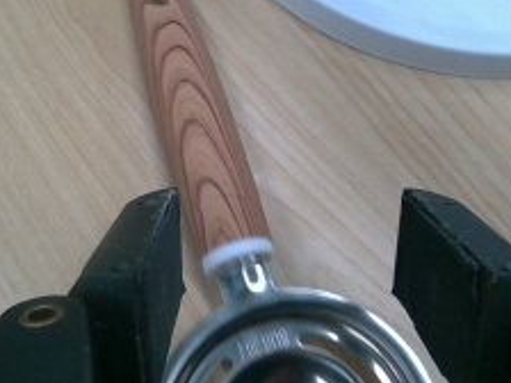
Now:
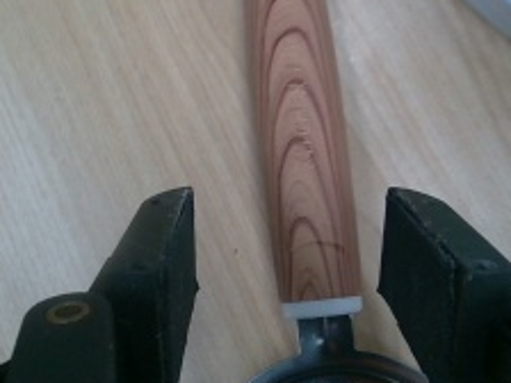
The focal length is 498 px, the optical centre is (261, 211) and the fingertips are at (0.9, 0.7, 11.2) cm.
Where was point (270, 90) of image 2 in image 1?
[164, 94]
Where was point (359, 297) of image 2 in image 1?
[267, 238]
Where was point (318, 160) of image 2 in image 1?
[212, 135]
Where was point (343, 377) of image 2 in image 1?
[270, 322]
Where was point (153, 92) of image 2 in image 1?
[65, 123]
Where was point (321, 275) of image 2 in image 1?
[230, 221]
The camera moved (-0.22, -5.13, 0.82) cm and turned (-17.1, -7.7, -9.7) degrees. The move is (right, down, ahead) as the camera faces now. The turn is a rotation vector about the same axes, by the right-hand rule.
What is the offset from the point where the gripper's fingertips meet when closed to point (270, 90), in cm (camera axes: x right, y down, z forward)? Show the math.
Same point in image 1: (164, 94)
Lens distortion: small
With the camera's turn undone = (164, 94) rotated by (17.1, 7.7, 9.7) degrees = (261, -88)
Parallax in y = -88 − 90 = -178 px
Pixels from centre = -88 − 211 = -299 px
Depth = (focal length × move down − pixels from centre × move ahead) / parallax = (498 × (-5.13) − (-299) × 0.82) / (-178) = (-2554.74 − (-245.18)) / (-178) = -2309.56 / (-178) = 13.0 cm
Right of the camera = (x − centre x) × depth / focal length = (270 − 261) × 13.0 / 498 = 0.2 cm
Down from the camera = (y − centre y) × depth / focal length = (90 − 211) × 13.0 / 498 = -3.2 cm
From the fingertips = (right, down, depth) − fingertips = (0.2, -3.2, 13.0) − (0.9, 0.7, 11.2) = (-0.7, -3.9, 1.8) cm
Between the fingers? no
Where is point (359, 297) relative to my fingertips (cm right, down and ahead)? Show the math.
Same point in image 1: (267, 238)
Lens distortion: small
With the camera's turn undone = (267, 238) rotated by (17.1, 7.7, 9.7) degrees = (344, 93)
Parallax in y = 93 − 297 = -204 px
Pixels from centre = 93 − 211 = -118 px
Depth = (focal length × move down − pixels from centre × move ahead) / parallax = (498 × (-5.13) − (-118) × 0.82) / (-204) = (-2554.74 − (-96.76)) / (-204) = -2457.98 / (-204) = 12.0 cm
Right of the camera = (x − centre x) × depth / focal length = (359 − 261) × 12.0 / 498 = 2.4 cm
Down from the camera = (y − centre y) × depth / focal length = (297 − 211) × 12.0 / 498 = 2.1 cm
From the fingertips = (right, down, depth) − fingertips = (2.4, 2.1, 12.0) − (0.9, 0.7, 11.2) = (1.5, 1.4, 0.8) cm
Between the fingers? maybe
